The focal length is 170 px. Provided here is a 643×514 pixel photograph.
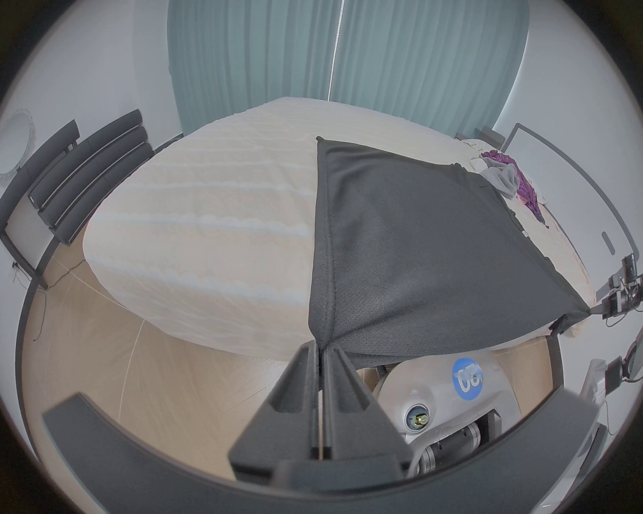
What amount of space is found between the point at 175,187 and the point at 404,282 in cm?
34.5

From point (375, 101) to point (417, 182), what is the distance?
1.505 meters

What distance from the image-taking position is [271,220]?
0.637 feet

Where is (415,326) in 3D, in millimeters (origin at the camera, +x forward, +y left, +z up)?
(131, -81, -59)

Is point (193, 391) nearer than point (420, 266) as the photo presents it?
No

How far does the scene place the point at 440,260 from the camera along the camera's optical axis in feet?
0.597

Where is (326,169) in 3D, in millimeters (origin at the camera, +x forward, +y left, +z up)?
(262, -9, 140)

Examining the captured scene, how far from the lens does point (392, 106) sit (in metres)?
1.154

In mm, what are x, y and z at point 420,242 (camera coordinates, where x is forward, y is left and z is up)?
(194, -120, 17)

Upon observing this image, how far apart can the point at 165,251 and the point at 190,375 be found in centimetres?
47.6

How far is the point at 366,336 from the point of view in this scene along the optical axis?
121 millimetres

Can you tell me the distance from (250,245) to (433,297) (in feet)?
0.632

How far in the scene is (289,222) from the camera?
0.645ft

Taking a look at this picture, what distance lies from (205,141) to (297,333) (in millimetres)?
489

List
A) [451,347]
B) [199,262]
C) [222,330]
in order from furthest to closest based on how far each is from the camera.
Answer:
[222,330] > [199,262] > [451,347]

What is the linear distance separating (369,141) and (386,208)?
339mm

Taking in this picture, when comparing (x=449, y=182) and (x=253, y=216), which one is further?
(x=449, y=182)

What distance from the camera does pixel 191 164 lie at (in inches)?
10.37

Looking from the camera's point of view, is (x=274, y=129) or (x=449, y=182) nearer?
(x=449, y=182)

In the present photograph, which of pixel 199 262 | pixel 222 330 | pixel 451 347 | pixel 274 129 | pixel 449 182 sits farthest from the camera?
pixel 274 129

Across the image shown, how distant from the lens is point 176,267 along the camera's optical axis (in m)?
0.153

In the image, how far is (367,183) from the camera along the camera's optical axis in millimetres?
253

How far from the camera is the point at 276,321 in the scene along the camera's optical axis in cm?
17.8
